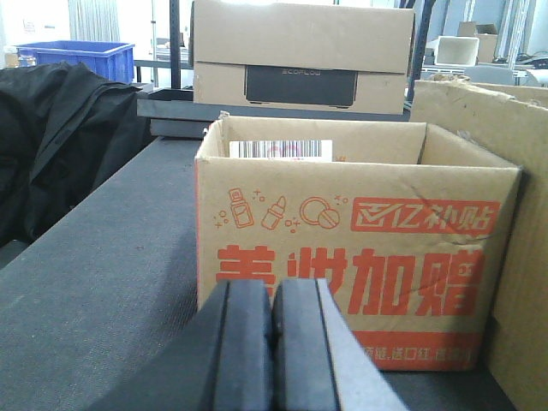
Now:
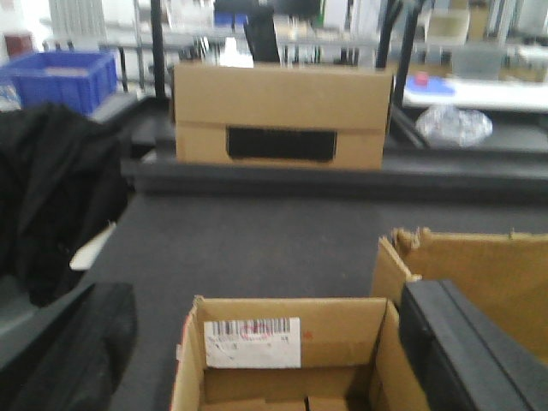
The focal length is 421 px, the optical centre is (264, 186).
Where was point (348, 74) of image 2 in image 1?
[368, 8]
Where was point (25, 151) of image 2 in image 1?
[42, 103]
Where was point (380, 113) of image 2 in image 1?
[402, 53]
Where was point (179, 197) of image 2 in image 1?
[195, 141]
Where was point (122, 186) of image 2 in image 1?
[138, 140]
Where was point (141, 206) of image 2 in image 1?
[157, 147]
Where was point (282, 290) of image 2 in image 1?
hidden
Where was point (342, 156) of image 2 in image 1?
[362, 100]
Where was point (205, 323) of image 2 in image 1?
[231, 142]
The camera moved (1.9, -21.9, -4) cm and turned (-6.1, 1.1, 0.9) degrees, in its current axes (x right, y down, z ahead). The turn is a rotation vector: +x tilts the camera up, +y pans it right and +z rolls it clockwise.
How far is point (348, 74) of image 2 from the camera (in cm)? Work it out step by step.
In image 1: (368, 8)
Lens distortion: small
Corrected for the turn = (368, 8) rotated by (6.1, -1.1, -0.9) degrees = (361, -48)
Shift in y = -48 - 74 = -122 px
Pixels from centre = -48 - 186 = -234 px
Depth = (focal length · move down - pixels from centre · move ahead) / shift = (421 · (-21.9) - (-234) · (-4)) / (-122) = (-9219.9 - 936) / (-122) = -10155.9 / (-122) = 83.2 cm
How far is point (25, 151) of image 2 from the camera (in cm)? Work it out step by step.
In image 1: (42, 103)
Lens distortion: small
Corrected for the turn = (42, 103) rotated by (6.1, -1.1, -0.9) degrees = (24, 58)
Shift in y = 58 - 151 = -93 px
Pixels from centre = 58 - 186 = -128 px
Depth = (focal length · move down - pixels from centre · move ahead) / shift = (421 · (-21.9) - (-128) · (-4)) / (-93) = (-9219.9 - 512) / (-93) = -9731.9 / (-93) = 104.6 cm
